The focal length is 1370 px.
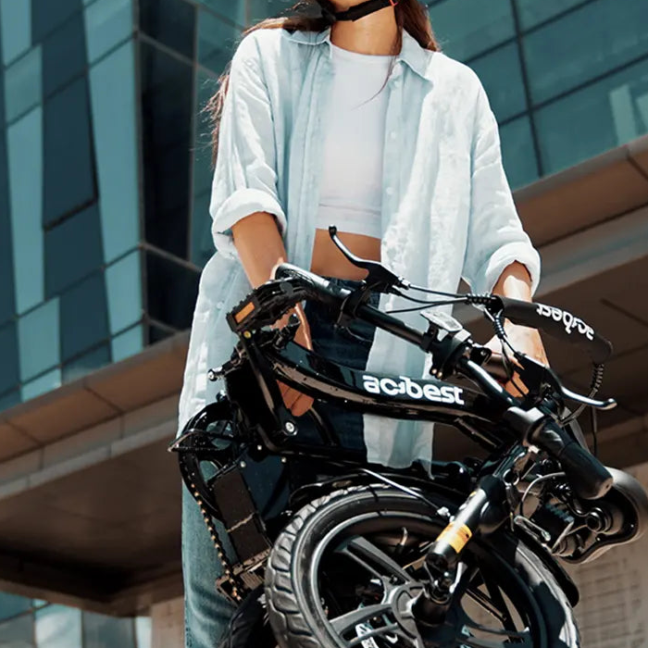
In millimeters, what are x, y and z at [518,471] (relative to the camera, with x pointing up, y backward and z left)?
(-269, -2493, -355)

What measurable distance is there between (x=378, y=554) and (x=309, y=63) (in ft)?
4.16

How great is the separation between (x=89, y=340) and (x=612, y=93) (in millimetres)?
8989

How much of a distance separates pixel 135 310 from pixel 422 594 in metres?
18.5

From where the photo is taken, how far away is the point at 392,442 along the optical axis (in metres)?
2.66

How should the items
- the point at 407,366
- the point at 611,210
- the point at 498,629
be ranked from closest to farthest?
the point at 498,629, the point at 407,366, the point at 611,210

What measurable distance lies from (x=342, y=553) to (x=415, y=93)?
1228 mm

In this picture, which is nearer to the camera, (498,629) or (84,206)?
(498,629)

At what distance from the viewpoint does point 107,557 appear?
1849 cm

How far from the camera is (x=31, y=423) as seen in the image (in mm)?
15668

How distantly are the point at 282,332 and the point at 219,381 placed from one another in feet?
1.19

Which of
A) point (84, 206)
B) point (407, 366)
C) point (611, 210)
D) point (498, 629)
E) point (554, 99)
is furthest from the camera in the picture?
point (84, 206)

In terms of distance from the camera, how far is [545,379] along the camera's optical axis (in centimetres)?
265

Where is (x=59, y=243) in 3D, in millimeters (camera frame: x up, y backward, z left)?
(1307, -22215, 4264)

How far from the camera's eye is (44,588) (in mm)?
18616

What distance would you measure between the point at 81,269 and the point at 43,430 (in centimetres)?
613

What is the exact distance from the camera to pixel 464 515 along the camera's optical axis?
2.31 meters

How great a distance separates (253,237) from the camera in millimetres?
2764

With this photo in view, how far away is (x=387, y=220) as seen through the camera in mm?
2904

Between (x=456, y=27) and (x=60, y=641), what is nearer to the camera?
(x=456, y=27)

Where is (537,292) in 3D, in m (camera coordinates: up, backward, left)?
(0.27, -11.83, -1.84)

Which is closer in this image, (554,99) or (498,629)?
(498,629)

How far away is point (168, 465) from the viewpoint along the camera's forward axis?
1513 cm
